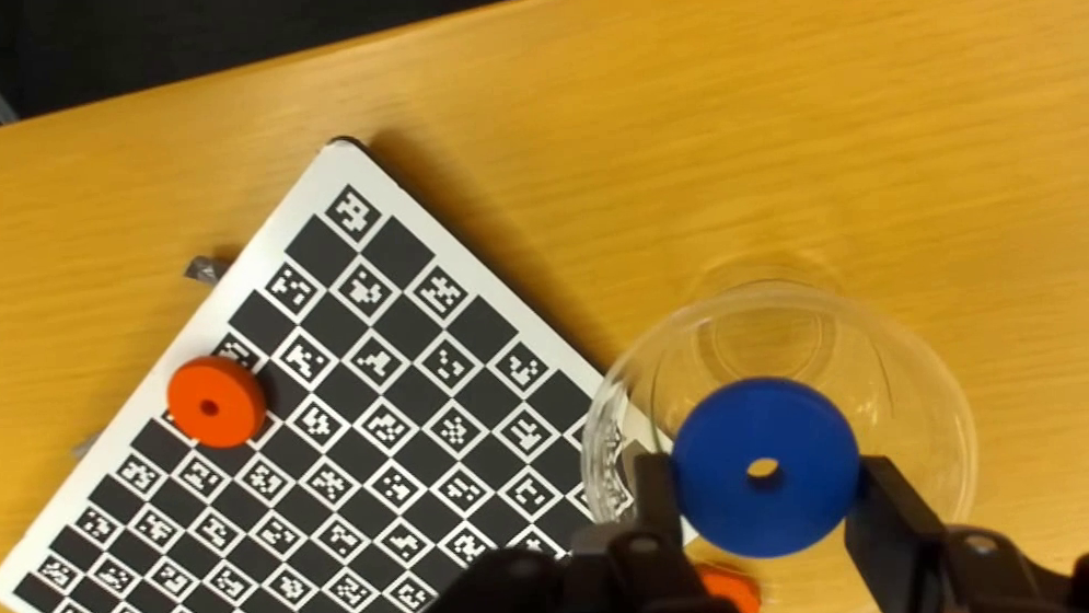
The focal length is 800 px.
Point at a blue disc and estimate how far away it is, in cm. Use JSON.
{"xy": [764, 457], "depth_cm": 16.4}
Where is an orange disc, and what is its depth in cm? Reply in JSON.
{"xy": [215, 391], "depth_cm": 30.9}
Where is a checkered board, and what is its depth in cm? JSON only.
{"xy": [224, 569], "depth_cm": 36.2}
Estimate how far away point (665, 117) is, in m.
0.273
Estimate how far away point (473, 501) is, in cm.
33.1
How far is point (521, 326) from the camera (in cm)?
29.4
